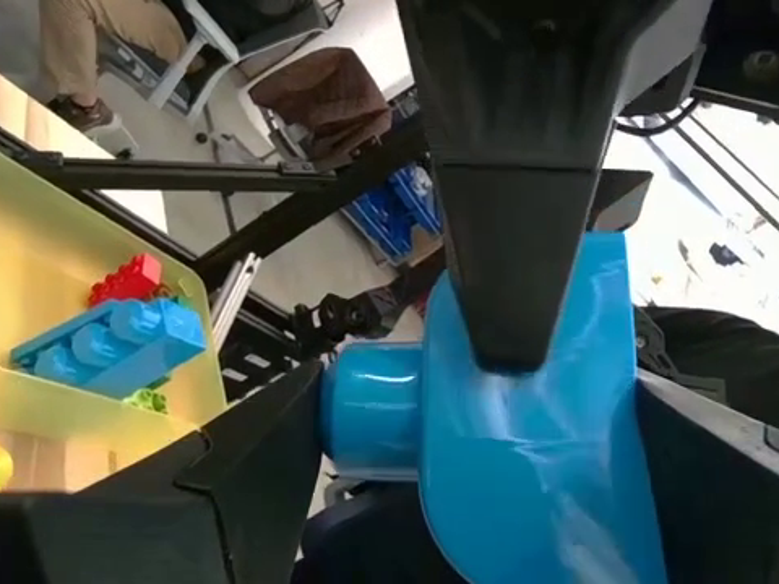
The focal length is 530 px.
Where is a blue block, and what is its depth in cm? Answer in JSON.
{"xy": [119, 346], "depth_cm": 34.1}
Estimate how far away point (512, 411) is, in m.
0.090
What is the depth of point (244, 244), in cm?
59.0
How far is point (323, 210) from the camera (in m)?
0.583
